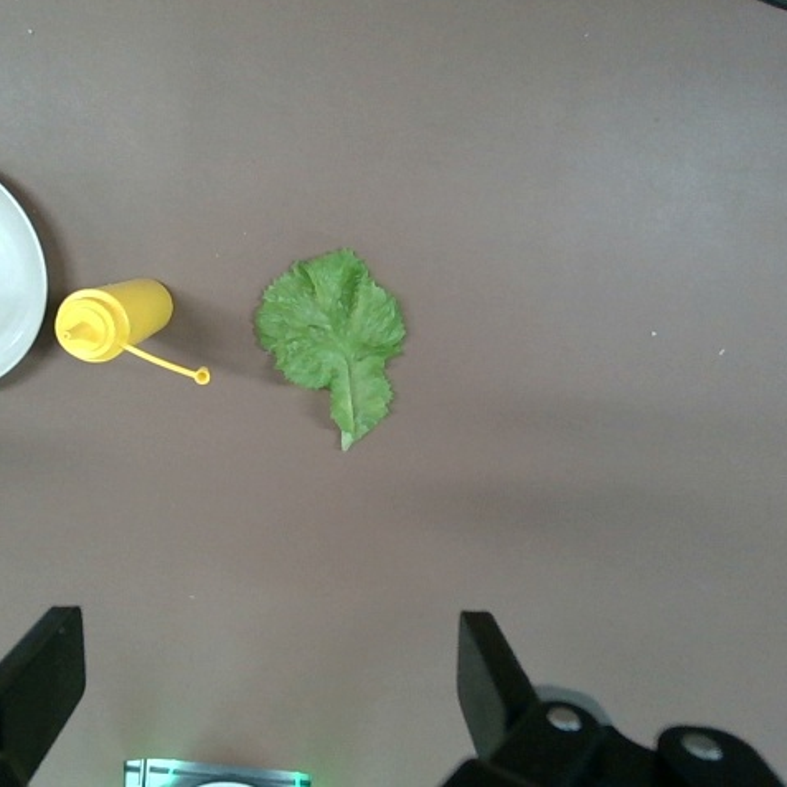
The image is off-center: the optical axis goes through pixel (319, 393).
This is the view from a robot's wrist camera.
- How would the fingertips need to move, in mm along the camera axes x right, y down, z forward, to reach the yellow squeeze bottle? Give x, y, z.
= (-125, -103, 235)
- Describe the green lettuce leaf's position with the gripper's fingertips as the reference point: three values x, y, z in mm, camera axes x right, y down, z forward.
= (22, -113, 368)
